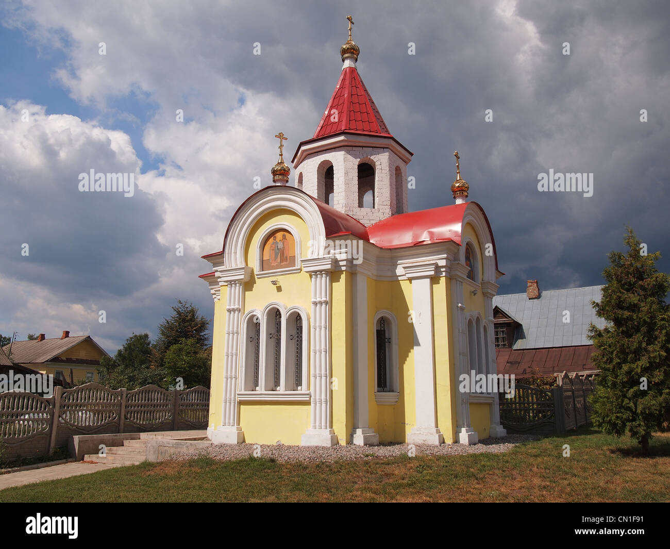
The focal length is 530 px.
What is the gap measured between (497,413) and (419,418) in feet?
11.0

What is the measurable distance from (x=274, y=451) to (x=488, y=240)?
324 inches

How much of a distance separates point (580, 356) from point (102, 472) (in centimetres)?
1979

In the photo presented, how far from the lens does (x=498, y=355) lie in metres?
25.0

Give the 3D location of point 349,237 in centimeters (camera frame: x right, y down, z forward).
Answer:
(31, -81, 1152)

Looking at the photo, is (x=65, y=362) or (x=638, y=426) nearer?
(x=638, y=426)

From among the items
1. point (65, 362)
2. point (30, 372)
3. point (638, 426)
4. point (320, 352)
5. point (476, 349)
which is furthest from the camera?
point (65, 362)

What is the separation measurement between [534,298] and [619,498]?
2150 cm

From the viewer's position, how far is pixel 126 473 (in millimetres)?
9766

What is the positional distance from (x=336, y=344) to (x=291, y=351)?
1294 mm

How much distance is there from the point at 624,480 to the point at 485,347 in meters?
6.57

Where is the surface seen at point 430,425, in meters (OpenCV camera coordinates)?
(2.04, 3.22, 11.36)

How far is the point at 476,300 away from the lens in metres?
13.8

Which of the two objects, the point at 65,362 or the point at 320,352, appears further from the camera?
the point at 65,362

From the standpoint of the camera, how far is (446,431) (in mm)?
11281

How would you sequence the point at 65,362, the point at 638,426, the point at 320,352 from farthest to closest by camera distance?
the point at 65,362
the point at 320,352
the point at 638,426

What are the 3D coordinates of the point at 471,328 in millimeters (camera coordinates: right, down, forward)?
(3434, 1358, 13305)

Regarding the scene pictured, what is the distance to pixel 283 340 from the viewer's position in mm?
11883

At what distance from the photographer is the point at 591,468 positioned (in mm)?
8656

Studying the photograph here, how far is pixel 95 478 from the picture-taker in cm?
962

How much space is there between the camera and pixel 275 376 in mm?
12234

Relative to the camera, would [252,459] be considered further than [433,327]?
No
